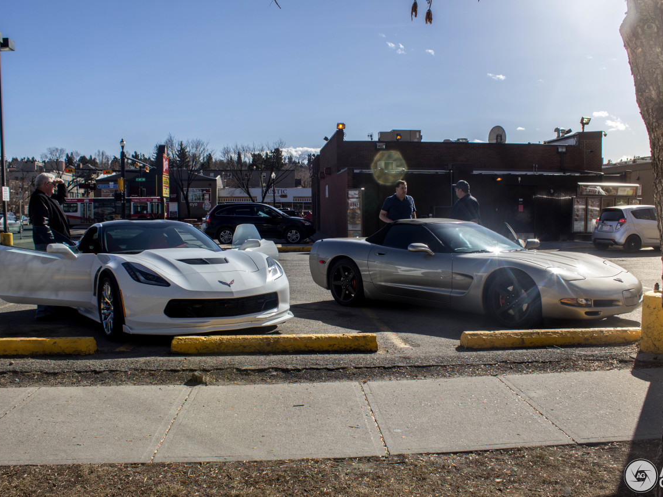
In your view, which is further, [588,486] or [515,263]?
[515,263]

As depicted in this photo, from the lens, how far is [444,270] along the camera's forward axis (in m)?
6.18

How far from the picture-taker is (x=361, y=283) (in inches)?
275

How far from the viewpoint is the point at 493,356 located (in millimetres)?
4451

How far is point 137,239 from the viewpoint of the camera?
5922mm

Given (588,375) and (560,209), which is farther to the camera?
(560,209)

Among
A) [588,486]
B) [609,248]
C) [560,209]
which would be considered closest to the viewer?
[588,486]

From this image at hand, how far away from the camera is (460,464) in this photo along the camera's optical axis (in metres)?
2.75

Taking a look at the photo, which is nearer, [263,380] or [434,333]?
[263,380]

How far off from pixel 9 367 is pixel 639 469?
174 inches

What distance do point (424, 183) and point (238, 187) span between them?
46050mm

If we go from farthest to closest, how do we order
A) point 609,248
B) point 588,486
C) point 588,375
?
point 609,248 → point 588,375 → point 588,486

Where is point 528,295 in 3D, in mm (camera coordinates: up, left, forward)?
(-492, -2055, 5482)

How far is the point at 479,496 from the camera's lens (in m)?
2.45

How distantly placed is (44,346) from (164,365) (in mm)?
1204

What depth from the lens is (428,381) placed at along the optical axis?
12.9ft

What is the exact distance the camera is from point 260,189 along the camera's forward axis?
6428 centimetres

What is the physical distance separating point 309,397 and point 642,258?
12673 millimetres

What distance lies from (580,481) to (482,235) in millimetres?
4416

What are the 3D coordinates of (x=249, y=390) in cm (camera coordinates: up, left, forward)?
(-101, 59, 379)

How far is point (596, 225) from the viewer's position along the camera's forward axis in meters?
16.5

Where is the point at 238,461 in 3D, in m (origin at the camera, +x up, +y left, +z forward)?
(-1.13, 0.49, 2.80)

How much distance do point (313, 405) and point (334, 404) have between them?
144 millimetres
